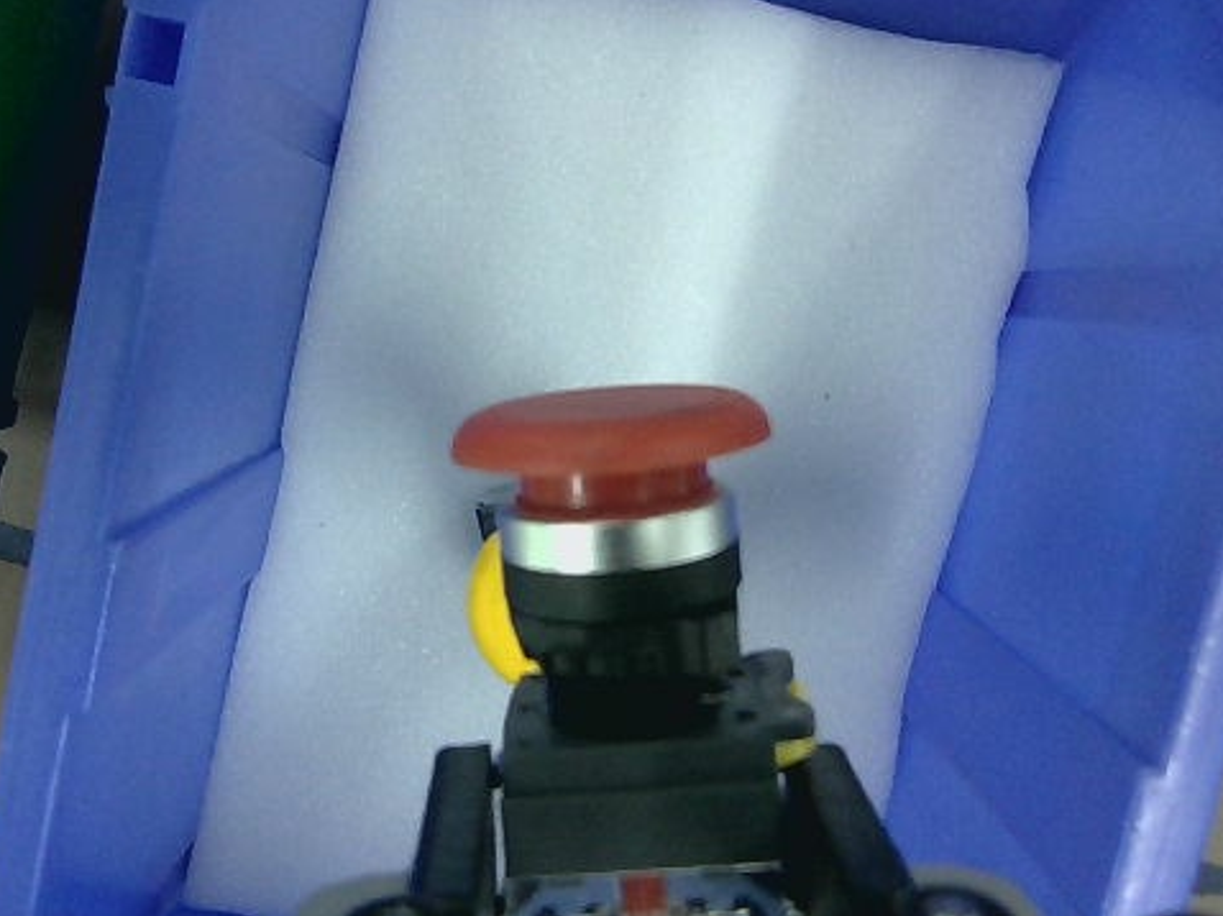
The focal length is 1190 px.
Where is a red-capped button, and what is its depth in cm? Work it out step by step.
Pixel: (610, 451)
Edges: (456, 459), (748, 446)
Size in pixels = √((748 − 456)² + (459 − 446)²) = 292 px
Actual size ≈ 3.8 cm
Depth = focal length × actual size ÷ size in pixels = 1190 × 3.8 ÷ 292 = 15.5 cm
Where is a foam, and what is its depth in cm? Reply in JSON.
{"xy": [610, 175], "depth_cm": 28.1}
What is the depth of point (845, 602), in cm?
28.4
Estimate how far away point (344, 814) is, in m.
0.288
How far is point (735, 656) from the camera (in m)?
0.152
